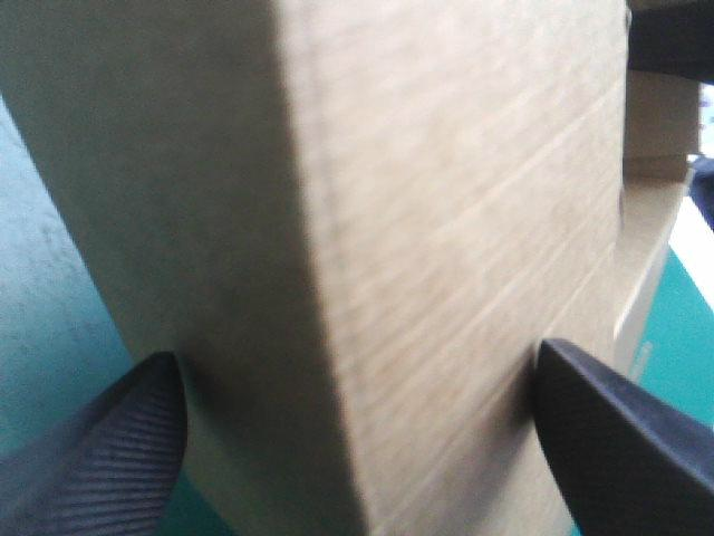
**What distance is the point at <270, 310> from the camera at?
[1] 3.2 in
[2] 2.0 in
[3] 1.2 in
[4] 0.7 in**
[1] 3.2 in

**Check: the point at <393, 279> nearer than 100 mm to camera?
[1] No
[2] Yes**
[2] Yes

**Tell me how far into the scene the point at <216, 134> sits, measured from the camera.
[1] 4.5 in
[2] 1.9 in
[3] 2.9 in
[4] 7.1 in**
[3] 2.9 in

